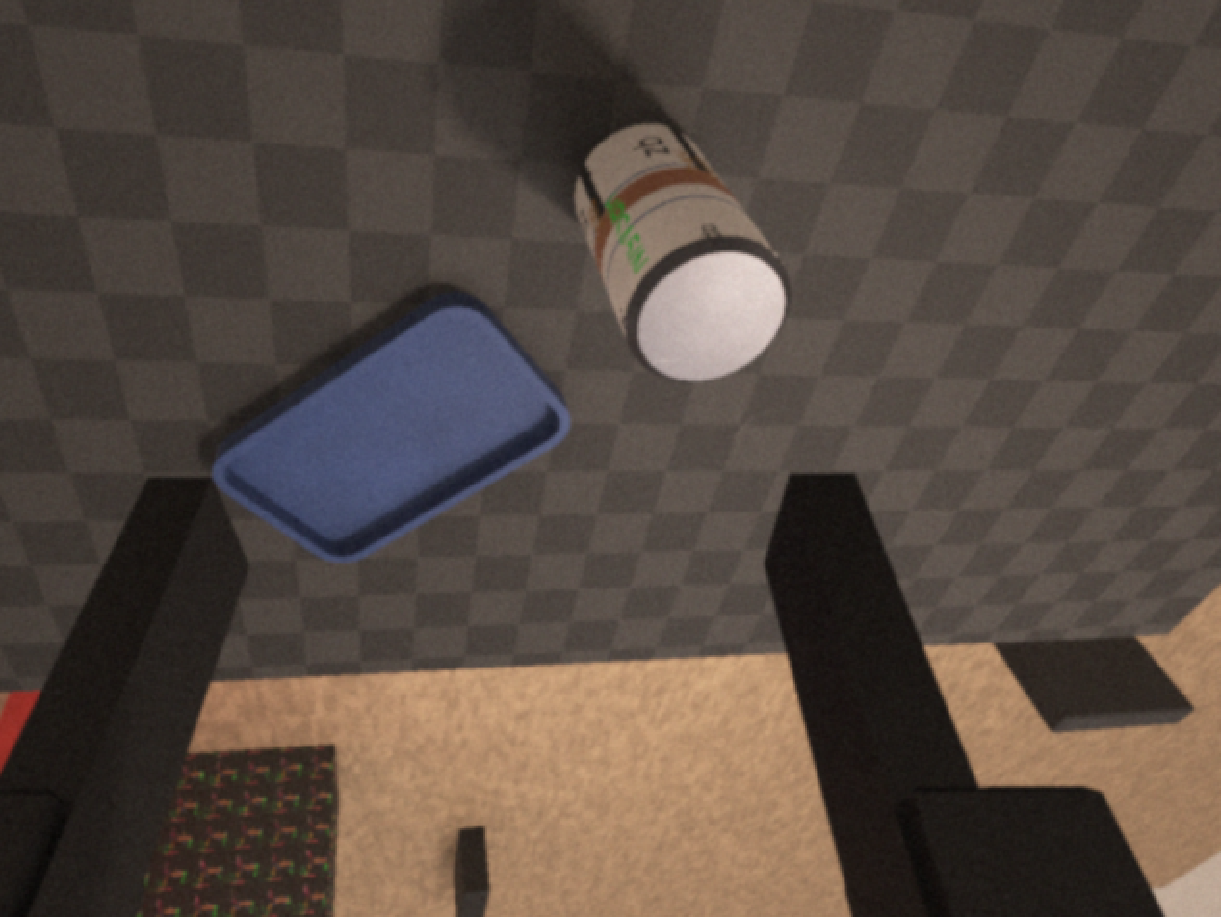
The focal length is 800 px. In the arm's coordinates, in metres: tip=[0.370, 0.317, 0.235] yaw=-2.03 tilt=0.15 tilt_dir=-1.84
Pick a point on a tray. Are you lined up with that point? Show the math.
Tray: pixel (395, 432)
Going straight down, the gripper lands at: (433, 39)
Offset right in the picture ≈ -0.045 m
Offset up in the picture ≈ -0.213 m
Picture right, in the arm's axes = (cos(yaw), sin(yaw)) = (cos(-2.03), sin(-2.03)) = (-0.443, -0.896)
Picture up, in the arm's axes = (-sin(yaw), cos(yaw)) = (0.896, -0.443)
Move = offset right × picture right + offset up × picture up = -0.045 × (-0.443, -0.896) + (-0.213) × (0.896, -0.443) = (-0.171, 0.135) m
Goal = tip + move = (0.370, 0.317) + (-0.171, 0.135) = (0.199, 0.452) m
Length of the move = √((-0.171)² + 0.135²) = 0.218 m
Lined up (within 0.02 m)? 0.218 ≥ 0.02, so no
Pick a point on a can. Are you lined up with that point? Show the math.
Can: pixel (678, 257)
Going straight down, the gripper lands at: (433, 39)
Offset right in the picture ≈ 0.079 m
Offset up in the picture ≈ -0.046 m
Picture right, in the arm's axes = (cos(yaw), sin(yaw)) = (cos(-2.03), sin(-2.03)) = (-0.443, -0.896)
Picture up, in the arm's axes = (-sin(yaw), cos(yaw)) = (0.896, -0.443)
Move = offset right × picture right + offset up × picture up = 0.079 × (-0.443, -0.896) + (-0.046) × (0.896, -0.443) = (-0.076, -0.050) m
Goal = tip + move = (0.370, 0.317) + (-0.076, -0.050) = (0.294, 0.267) m
Length of the move = √((-0.076)² + (-0.050)²) = 0.091 m
Lined up (within 0.02 m)? 0.091 ≥ 0.02, so no
